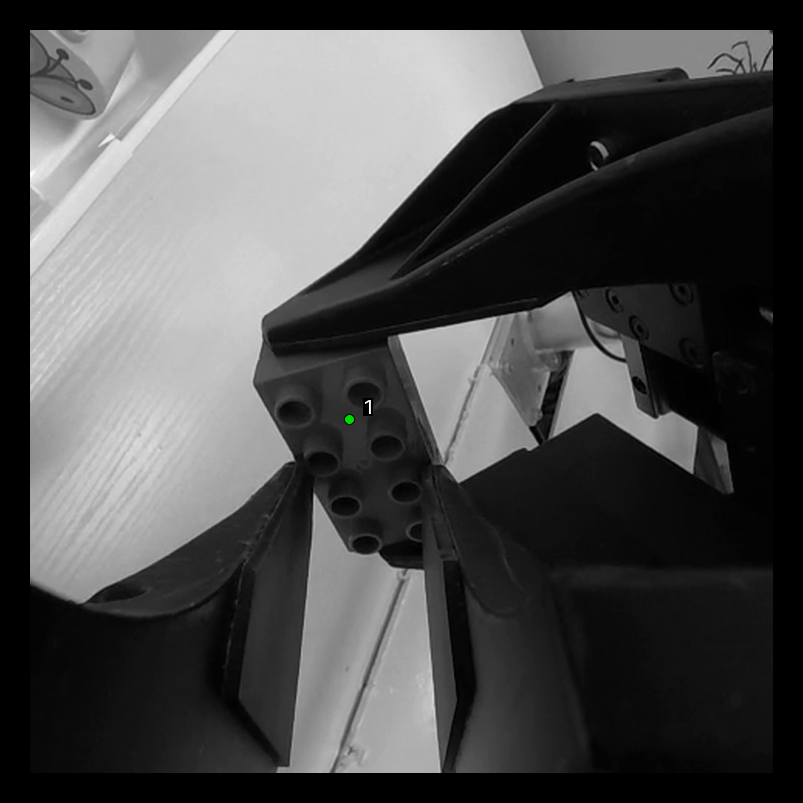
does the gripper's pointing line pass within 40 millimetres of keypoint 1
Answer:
yep
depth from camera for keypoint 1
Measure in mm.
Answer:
about 138 millimetres
